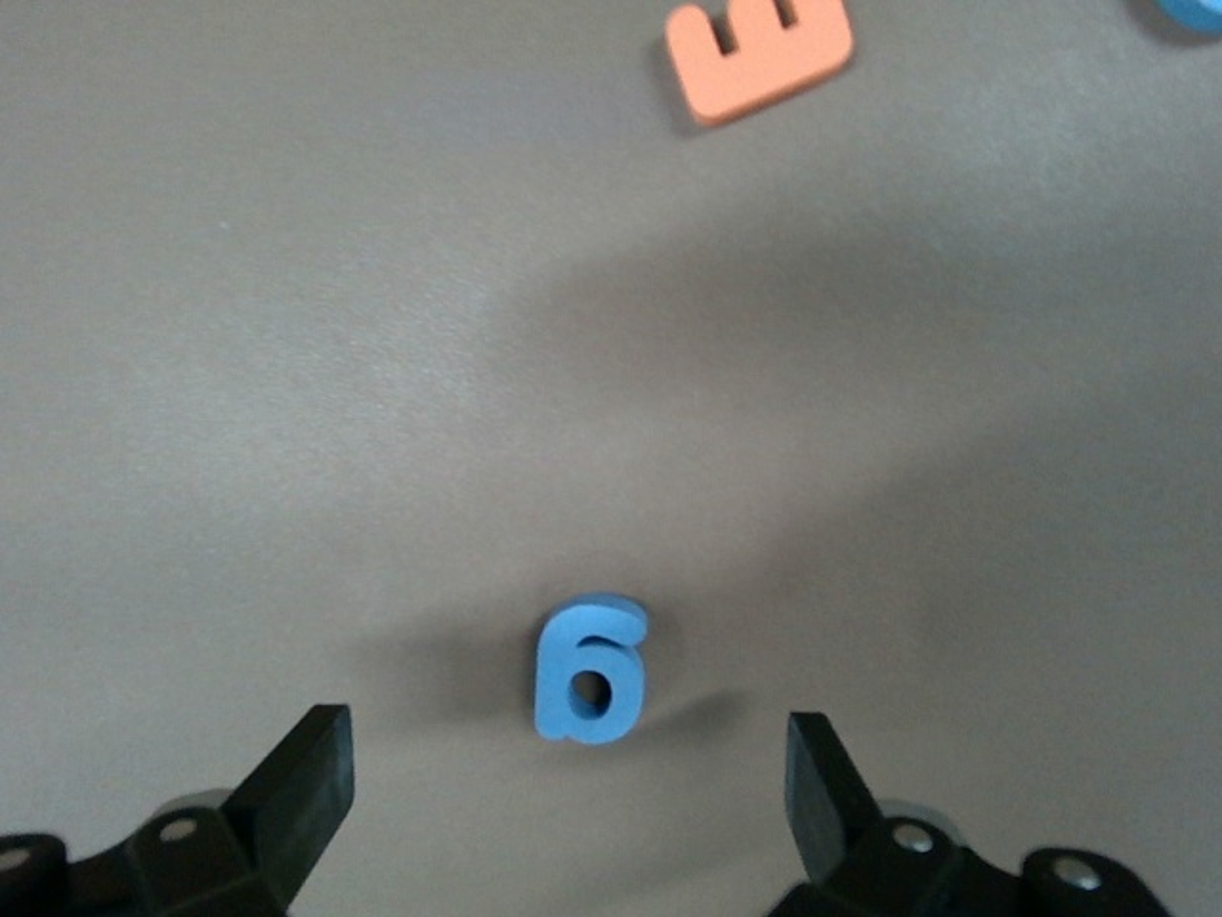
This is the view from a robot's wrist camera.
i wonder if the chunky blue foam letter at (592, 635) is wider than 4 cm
nope
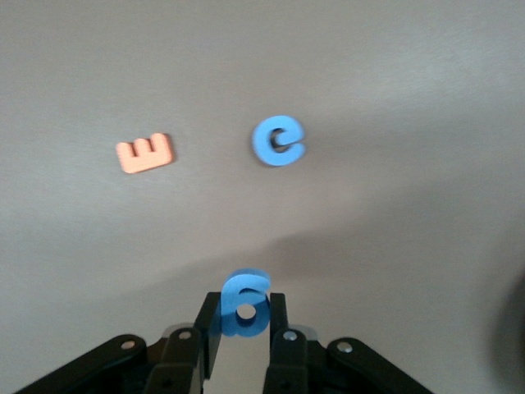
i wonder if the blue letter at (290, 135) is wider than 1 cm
yep
